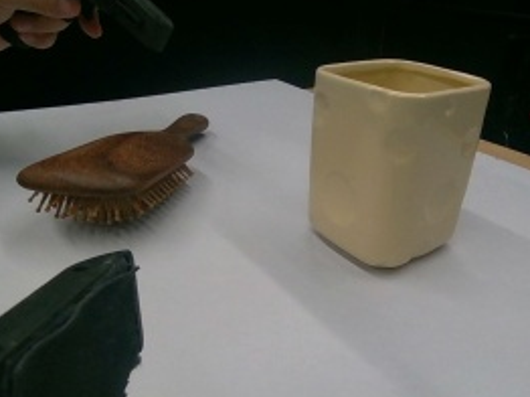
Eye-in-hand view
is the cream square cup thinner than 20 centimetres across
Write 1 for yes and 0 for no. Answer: 1
